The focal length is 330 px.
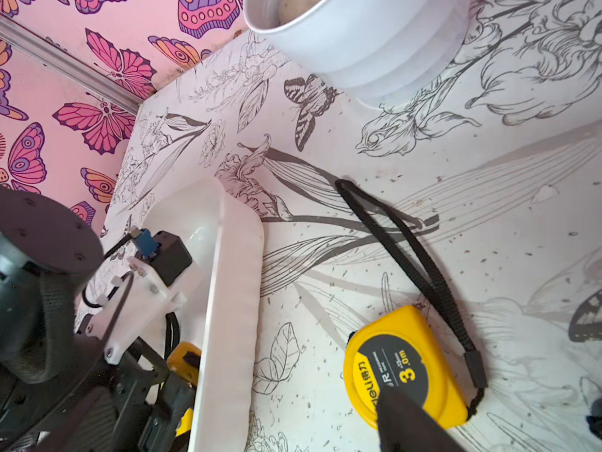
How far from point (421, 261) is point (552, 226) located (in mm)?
63

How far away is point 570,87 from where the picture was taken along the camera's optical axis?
20.4 centimetres

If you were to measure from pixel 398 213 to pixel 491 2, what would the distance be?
0.15 meters

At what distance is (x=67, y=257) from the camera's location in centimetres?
12.6

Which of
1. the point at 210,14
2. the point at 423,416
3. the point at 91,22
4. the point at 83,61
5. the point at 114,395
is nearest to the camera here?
the point at 423,416

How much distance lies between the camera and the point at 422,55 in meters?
0.23

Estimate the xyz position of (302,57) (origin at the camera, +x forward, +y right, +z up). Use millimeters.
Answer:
(213, -1, 102)

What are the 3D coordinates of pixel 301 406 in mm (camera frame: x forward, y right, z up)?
(244, -2, -123)

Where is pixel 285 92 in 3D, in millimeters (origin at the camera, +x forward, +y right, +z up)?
(364, -19, 139)

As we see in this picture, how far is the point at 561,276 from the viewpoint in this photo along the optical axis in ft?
0.60

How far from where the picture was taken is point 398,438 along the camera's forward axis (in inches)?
3.67

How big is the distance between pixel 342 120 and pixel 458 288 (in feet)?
0.53

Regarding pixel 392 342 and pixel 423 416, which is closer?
pixel 423 416

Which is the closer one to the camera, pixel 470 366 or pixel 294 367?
pixel 470 366

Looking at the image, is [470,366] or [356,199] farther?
[356,199]

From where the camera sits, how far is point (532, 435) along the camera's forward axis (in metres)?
0.17

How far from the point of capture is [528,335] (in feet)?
0.60

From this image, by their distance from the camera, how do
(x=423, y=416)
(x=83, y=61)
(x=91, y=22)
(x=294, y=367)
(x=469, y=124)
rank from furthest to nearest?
(x=83, y=61) → (x=91, y=22) → (x=294, y=367) → (x=469, y=124) → (x=423, y=416)

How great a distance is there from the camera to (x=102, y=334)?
191 millimetres

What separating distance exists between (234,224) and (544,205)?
19.3 centimetres

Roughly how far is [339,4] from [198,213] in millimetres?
238

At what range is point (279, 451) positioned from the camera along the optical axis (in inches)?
9.62

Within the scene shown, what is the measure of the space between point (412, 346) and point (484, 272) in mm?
57
